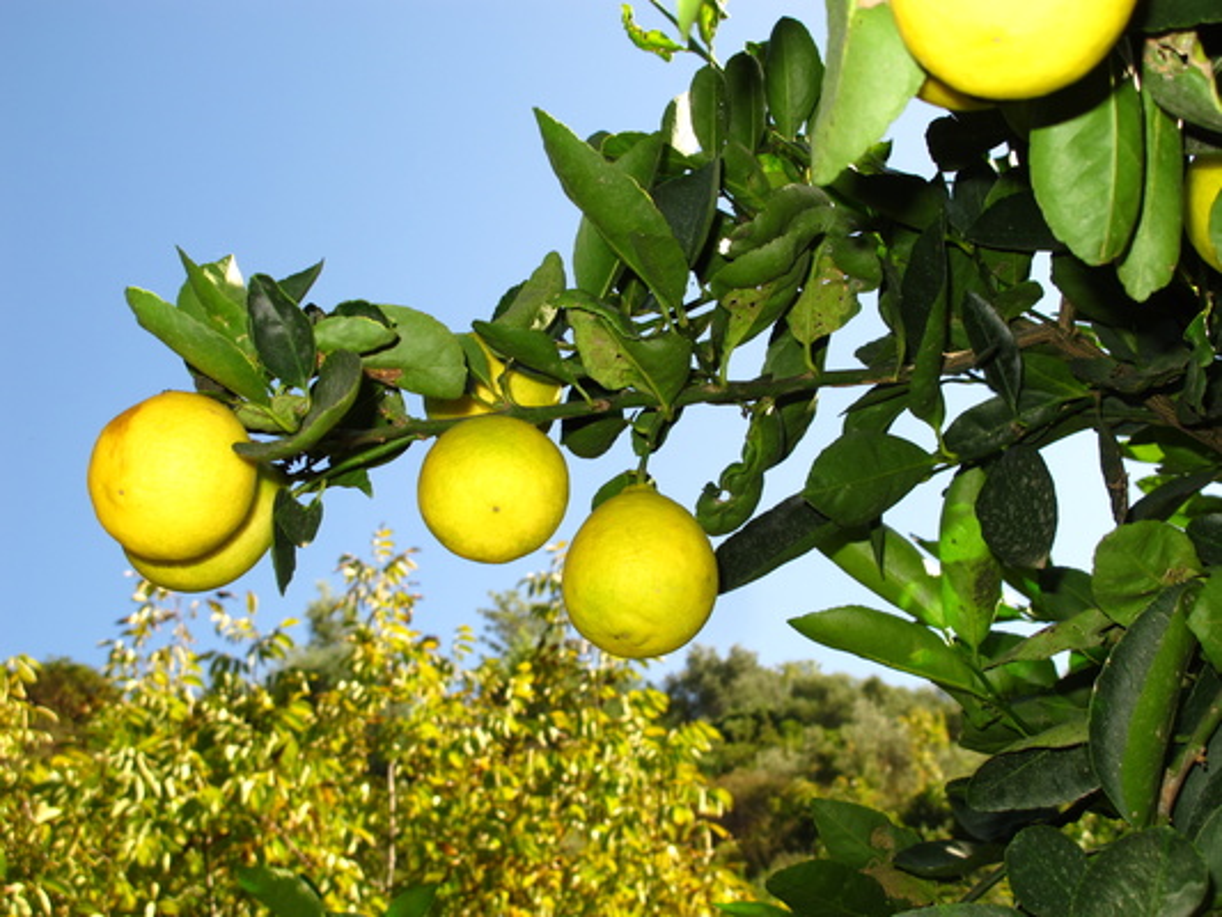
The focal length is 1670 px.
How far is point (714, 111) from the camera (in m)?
0.772
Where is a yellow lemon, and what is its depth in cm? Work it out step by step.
Pixel: (173, 477)
Edge pixels: (134, 551), (212, 400)
Span in the image = √((212 - 134)² + (551 - 400)²) = 170 px
True span ≈ 6.9 cm
Depth = focal length · true span / span in the image = 1670 · 6.9 / 170 = 67.8 cm
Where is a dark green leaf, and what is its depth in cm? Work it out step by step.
Pixel: (1140, 707)
Edge pixels: (1119, 812), (1163, 590)
Span in the image = √((1163 - 1119)² + (812 - 590)²) = 226 px
True span ≈ 8.2 cm
Depth = focal length · true span / span in the image = 1670 · 8.2 / 226 = 60.6 cm
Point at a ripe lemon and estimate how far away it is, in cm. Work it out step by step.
Pixel: (640, 576)
Edge pixels: (631, 656), (647, 487)
Span in the image = √((647 - 631)² + (656 - 487)²) = 170 px
True span ≈ 7.6 cm
Depth = focal length · true span / span in the image = 1670 · 7.6 / 170 = 74.7 cm
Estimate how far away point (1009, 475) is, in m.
0.691
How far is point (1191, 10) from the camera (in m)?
0.508
